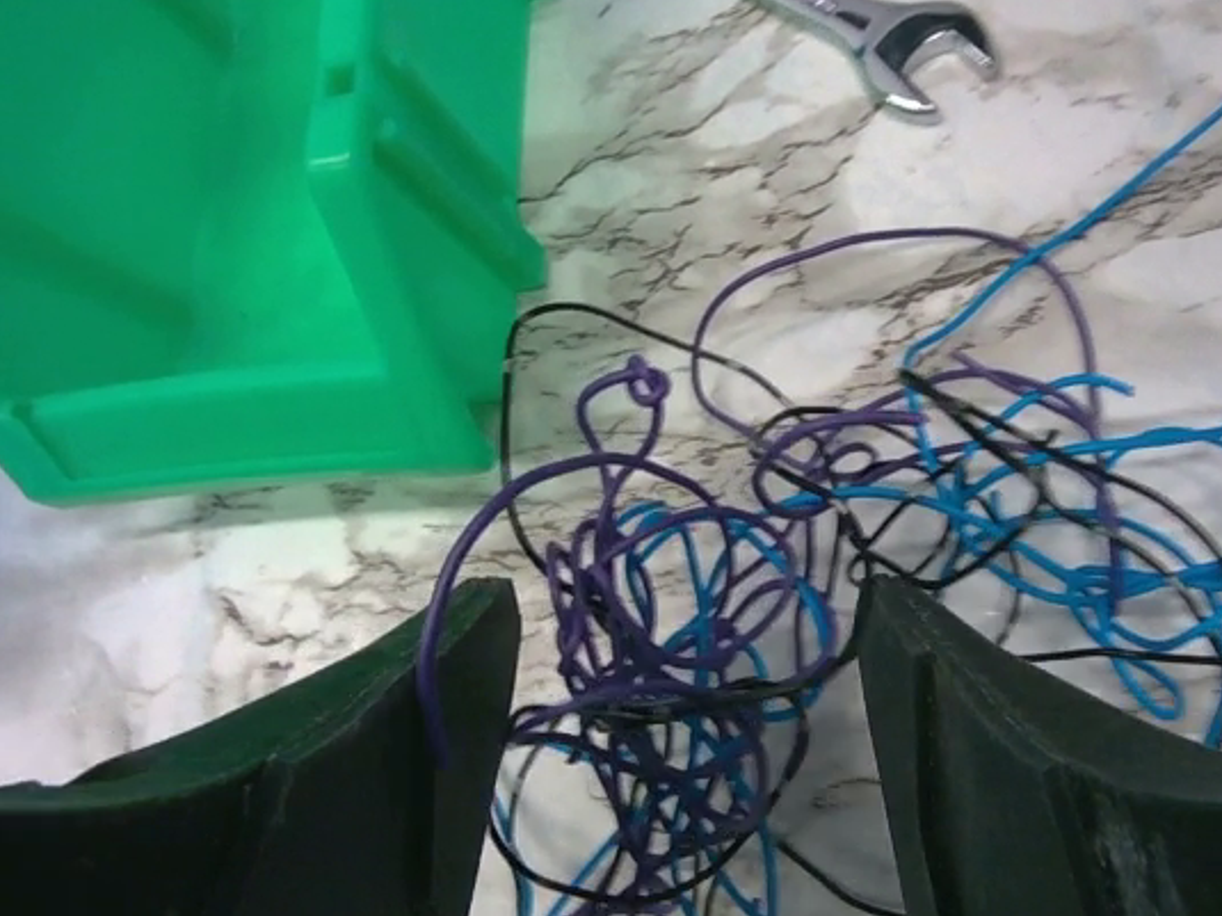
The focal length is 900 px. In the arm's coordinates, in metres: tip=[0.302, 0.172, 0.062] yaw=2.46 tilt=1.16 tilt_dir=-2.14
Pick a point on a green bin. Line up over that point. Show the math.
Green bin: pixel (263, 254)
Spot straight below the gripper: (752, 631)
Error right in the image ≈ -0.136 m
Error up in the image ≈ 0.109 m
Image right, in the arm's axes = (cos(yaw), sin(yaw)) = (cos(2.46), sin(2.46)) = (-0.777, 0.630)
Image up, in the arm's axes = (-sin(yaw), cos(yaw)) = (-0.630, -0.777)
Move = error right × image right + error up × image up = -0.136 × (-0.777, 0.630) + 0.109 × (-0.630, -0.777) = (0.037, -0.170) m
New position = tip + move = (0.302, 0.172) + (0.037, -0.170) = (0.339, 0.002) m
Length of the move = √(0.037² + (-0.170)²) = 0.174 m
Lined up already (within 0.02 m)? 0.174 ≥ 0.02, so no
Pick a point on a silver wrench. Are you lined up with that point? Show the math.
Silver wrench: pixel (891, 37)
Spot straight below the gripper: (752, 631)
Error right in the image ≈ 0.039 m
Error up in the image ≈ 0.139 m
Image right, in the arm's axes = (cos(yaw), sin(yaw)) = (cos(2.46), sin(2.46)) = (-0.777, 0.630)
Image up, in the arm's axes = (-sin(yaw), cos(yaw)) = (-0.630, -0.777)
Move = error right × image right + error up × image up = 0.039 × (-0.777, 0.630) + 0.139 × (-0.630, -0.777) = (-0.118, -0.083) m
New position = tip + move = (0.302, 0.172) + (-0.118, -0.083) = (0.184, 0.089) m
Length of the move = √((-0.118)² + (-0.083)²) = 0.144 m
Lined up (within 0.02 m)? 0.144 ≥ 0.02, so no
